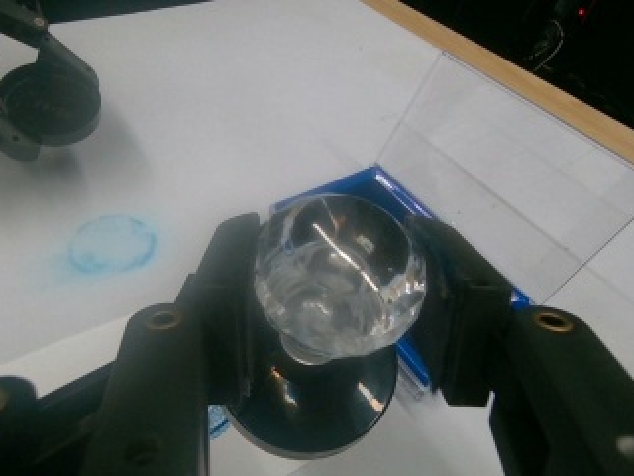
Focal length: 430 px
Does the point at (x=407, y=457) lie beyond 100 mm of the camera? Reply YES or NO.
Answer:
YES.
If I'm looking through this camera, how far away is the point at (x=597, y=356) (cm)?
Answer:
6.3 cm.
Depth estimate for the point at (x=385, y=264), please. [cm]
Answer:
8.5 cm.
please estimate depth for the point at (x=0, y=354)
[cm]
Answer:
19.6 cm.
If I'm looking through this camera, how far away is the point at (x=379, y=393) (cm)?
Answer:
10.1 cm.
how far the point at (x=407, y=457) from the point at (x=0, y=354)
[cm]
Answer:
19.5 cm.
